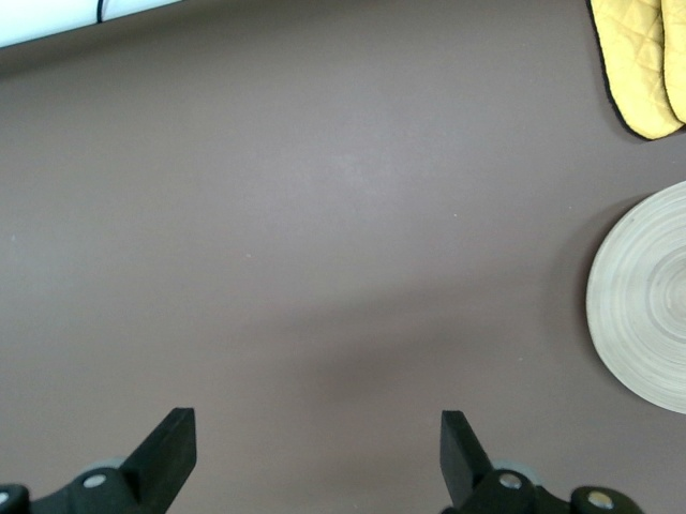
Operator: Let me know the depth of the mitt @ column 643, row 54. I need it in centimetres.
Robot: ~50 centimeters.
Operator: Depth of the spot at pixel column 597, row 216 from the viewer? I need it in centimetres.
Robot: ~53 centimeters.
Operator: Depth to the spot at pixel column 431, row 80, please. I need it in centimetres.
Robot: ~53 centimeters.
